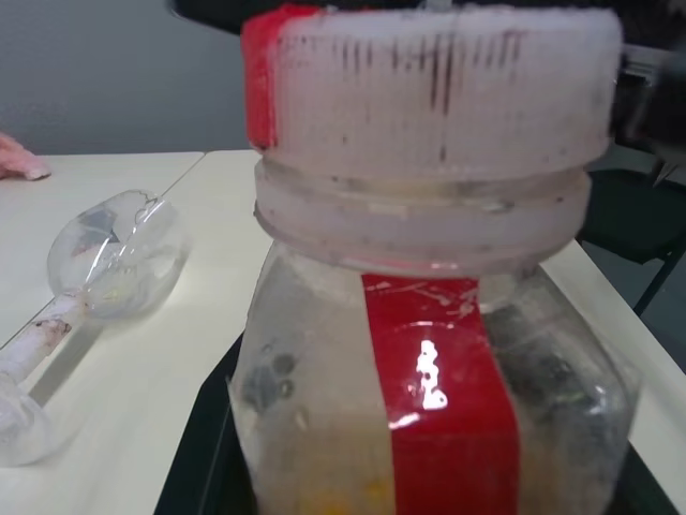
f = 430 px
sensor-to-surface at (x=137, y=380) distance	23.9 centimetres.
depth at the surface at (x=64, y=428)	21.1 centimetres.
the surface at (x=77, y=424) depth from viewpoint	21.4 centimetres.
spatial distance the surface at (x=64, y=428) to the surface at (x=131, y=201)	16.0 centimetres.
